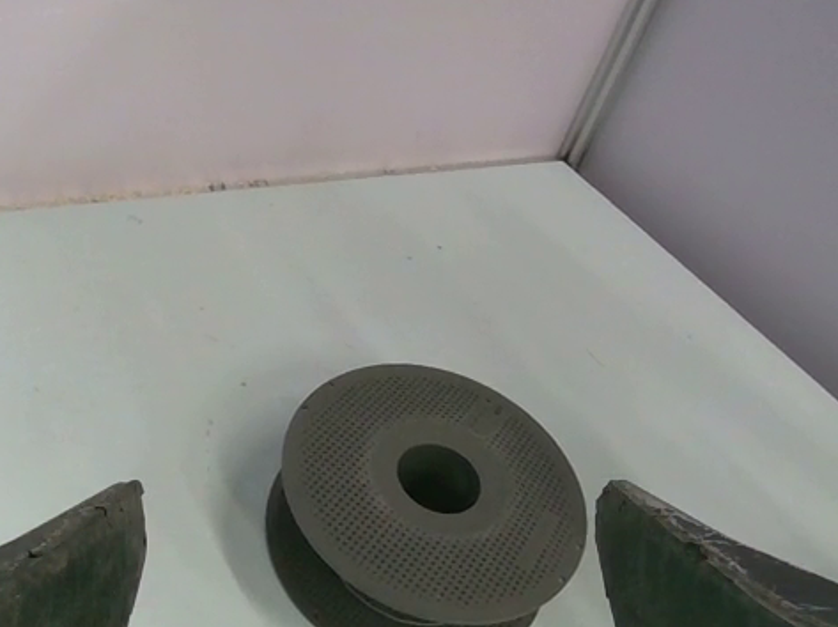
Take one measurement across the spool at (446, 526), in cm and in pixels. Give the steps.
True size ≈ 18.8 cm
Endpoints: (277, 480), (578, 563)
Size in the image = sqrt((578 - 277)^2 + (563 - 480)^2) = 312 px
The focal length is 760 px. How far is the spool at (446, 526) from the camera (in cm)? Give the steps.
Distance from the camera = focal length * true size / size in the image = 760 * 18.8 / 312 = 45.8 cm
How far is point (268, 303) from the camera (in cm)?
65.3
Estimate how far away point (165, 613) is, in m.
0.442
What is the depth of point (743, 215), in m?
0.882
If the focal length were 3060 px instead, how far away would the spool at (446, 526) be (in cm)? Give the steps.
Distance from the camera = focal length * true size / size in the image = 3060 * 18.8 / 312 = 184.4 cm
